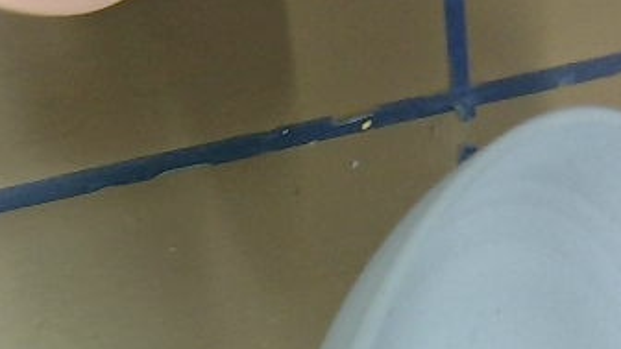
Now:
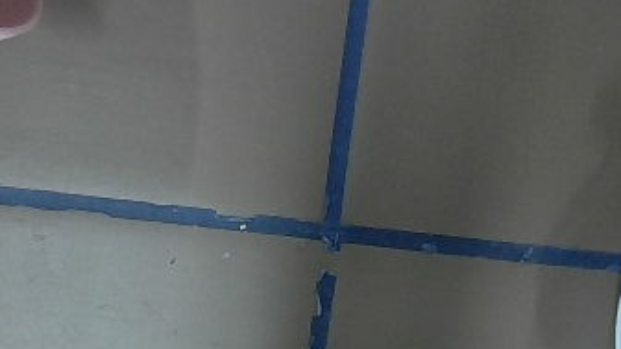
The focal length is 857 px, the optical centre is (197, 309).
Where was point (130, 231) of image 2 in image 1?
[240, 174]
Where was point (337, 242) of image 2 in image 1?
[471, 107]
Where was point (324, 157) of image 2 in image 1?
[438, 14]
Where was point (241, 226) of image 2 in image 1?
[363, 125]
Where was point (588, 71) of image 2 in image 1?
out of view
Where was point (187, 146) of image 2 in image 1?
[282, 50]
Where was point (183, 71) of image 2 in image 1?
out of view
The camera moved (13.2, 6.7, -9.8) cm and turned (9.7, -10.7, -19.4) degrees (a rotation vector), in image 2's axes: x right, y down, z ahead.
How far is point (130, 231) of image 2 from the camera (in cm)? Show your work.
In image 1: (240, 174)
Lens distortion: small
With the camera's turn undone = (240, 174) rotated by (-9.7, 10.7, 19.4) degrees = (419, 366)
Parallax in x = 419 - 130 = 289 px
Pixels from centre = 419 - 197 = 222 px
Depth = (focal length * move right - pixels from centre * move ahead) / parallax = (857 * 13.2 - 222 * (-9.8)) / 289 = (11312.4 - (-2175.6)) / 289 = 13488 / 289 = 46.7 cm
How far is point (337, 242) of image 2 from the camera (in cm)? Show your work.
In image 1: (471, 107)
Lens distortion: small
With the camera's turn undone = (471, 107) rotated by (-9.7, 10.7, 19.4) degrees = (684, 379)
Parallax in x = 684 - 337 = 347 px
Pixels from centre = 684 - 197 = 487 px
Depth = (focal length * move right - pixels from centre * move ahead) / parallax = (857 * 13.2 - 487 * (-9.8)) / 347 = (11312.4 - (-4772.6)) / 347 = 16085 / 347 = 46.4 cm
